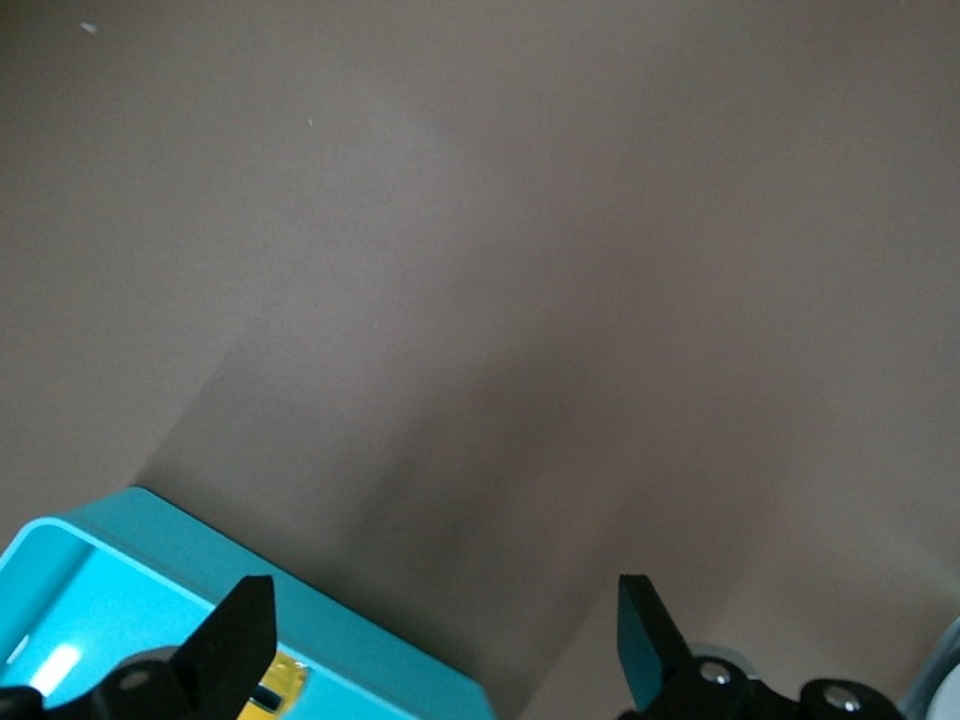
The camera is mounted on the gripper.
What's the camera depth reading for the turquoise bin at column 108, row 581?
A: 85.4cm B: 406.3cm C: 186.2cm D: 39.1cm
D
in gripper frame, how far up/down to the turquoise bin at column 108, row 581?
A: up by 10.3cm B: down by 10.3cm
B
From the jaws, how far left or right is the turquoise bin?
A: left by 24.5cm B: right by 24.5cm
A
